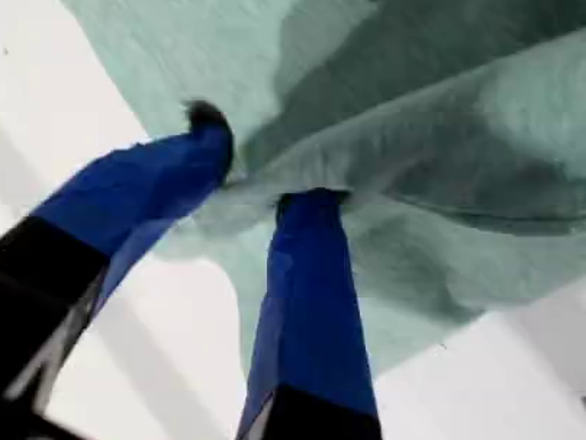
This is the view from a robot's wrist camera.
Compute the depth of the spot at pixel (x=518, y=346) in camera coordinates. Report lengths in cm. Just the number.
20
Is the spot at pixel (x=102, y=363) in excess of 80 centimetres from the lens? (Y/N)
N
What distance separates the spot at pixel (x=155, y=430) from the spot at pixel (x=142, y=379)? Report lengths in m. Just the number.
0.03
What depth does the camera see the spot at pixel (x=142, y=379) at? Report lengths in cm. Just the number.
33
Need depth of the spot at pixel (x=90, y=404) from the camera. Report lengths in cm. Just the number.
38
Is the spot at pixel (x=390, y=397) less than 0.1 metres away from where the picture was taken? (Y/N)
N
